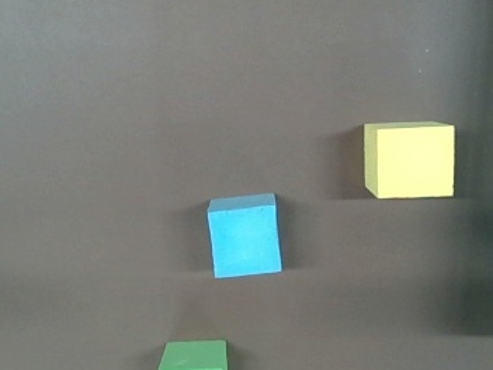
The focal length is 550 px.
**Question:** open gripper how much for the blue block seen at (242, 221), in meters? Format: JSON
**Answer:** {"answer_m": 0.06}

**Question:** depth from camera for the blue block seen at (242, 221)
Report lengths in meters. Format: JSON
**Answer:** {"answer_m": 0.47}

